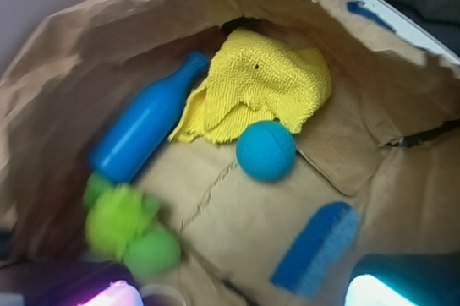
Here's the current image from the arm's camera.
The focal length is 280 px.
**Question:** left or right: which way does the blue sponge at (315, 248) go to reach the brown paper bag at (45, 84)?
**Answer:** left

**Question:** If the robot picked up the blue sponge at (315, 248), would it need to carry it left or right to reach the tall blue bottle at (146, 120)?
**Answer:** left

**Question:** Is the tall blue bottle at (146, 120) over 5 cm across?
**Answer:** No.

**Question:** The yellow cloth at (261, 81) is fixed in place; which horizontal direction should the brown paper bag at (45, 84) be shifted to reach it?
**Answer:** right

